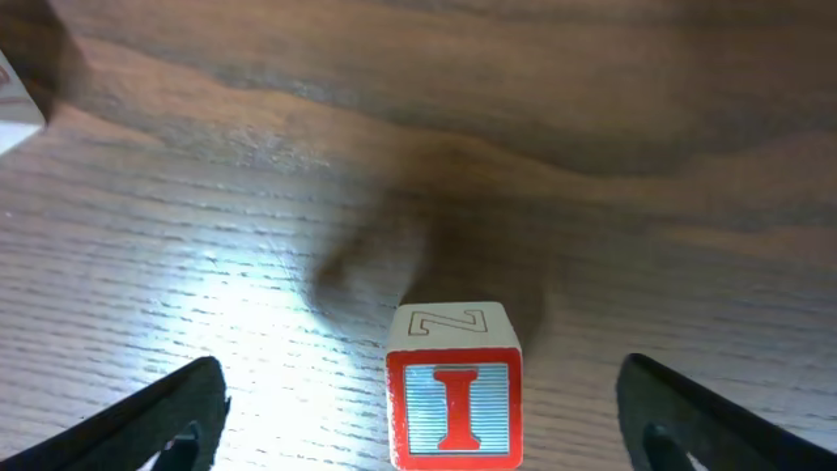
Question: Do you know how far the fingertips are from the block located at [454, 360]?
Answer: Approximately 0.012 m.

